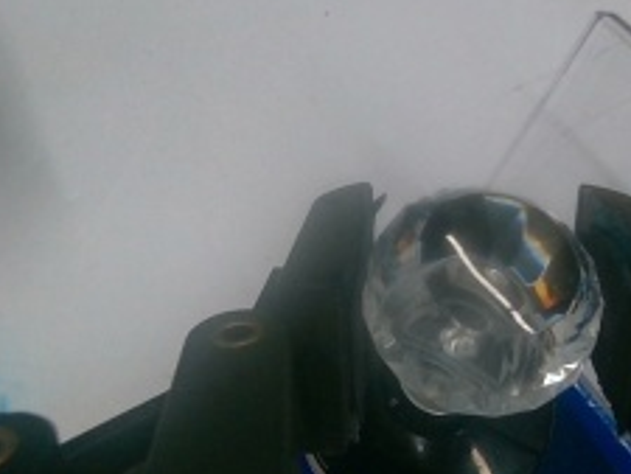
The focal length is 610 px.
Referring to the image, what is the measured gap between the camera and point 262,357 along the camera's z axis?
0.228 feet

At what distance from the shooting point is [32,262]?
8.66 inches

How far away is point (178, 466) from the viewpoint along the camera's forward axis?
57mm

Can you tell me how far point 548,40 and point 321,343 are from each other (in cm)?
24.3

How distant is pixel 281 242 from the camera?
21.8cm

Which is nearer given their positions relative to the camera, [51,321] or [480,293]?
[480,293]

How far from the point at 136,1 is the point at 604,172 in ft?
0.75

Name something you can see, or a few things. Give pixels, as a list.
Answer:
- faceted clear knob [480,304]

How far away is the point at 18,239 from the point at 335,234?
0.553 feet

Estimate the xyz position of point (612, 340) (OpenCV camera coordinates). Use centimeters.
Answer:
(4.2, 1.5, 8.1)

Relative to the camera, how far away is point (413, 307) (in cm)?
8.7

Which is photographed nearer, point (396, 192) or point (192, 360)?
point (192, 360)

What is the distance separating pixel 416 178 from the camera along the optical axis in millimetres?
230

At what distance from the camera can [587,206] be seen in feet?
0.30

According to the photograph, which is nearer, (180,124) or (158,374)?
(158,374)

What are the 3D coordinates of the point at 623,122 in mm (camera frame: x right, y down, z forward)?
(78, -29, 144)

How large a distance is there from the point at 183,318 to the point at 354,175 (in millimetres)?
79

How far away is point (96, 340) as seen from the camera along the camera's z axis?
0.667ft
